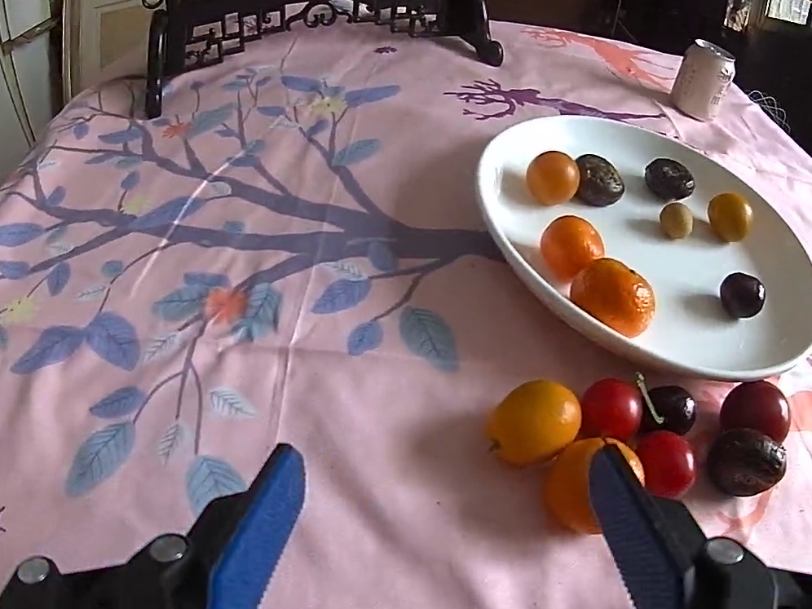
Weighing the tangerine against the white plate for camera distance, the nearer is the tangerine.
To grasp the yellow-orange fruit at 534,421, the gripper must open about 1.7 inches.
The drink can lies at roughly 18.7 inches from the camera.
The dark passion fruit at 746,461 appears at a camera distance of 7.6 inches.
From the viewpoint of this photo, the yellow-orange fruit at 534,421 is 7.9 inches away.
